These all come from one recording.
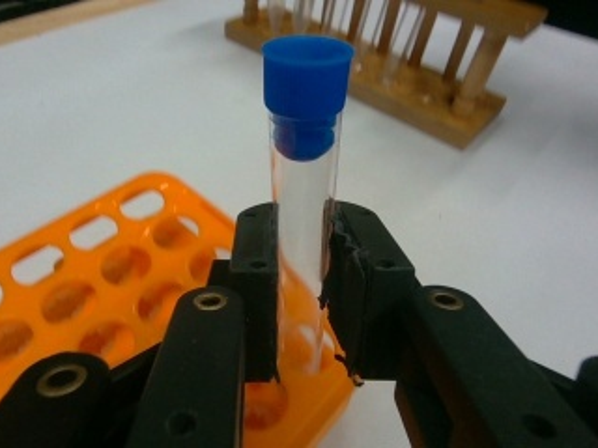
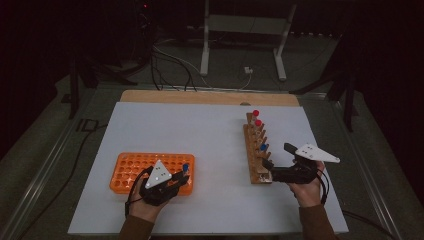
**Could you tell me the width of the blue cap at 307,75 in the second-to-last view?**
1.3 cm

